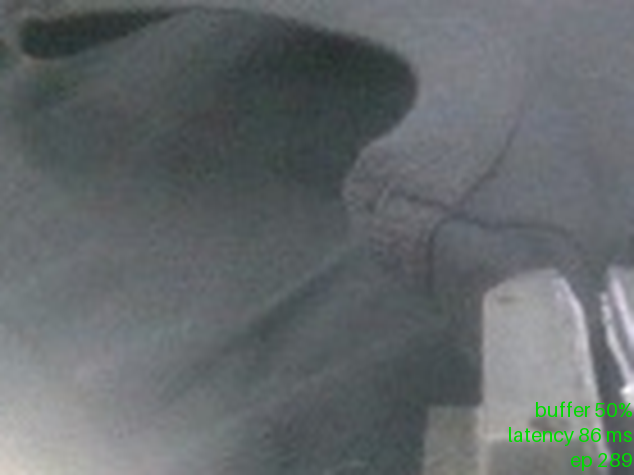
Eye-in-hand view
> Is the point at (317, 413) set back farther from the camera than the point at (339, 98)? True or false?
false
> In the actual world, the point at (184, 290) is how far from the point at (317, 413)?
4.6 cm
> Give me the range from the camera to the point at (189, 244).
21.6 cm
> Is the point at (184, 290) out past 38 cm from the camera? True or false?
false
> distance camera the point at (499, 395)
8.2 cm
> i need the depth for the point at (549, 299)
10.4 cm
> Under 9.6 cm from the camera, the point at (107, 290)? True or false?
false
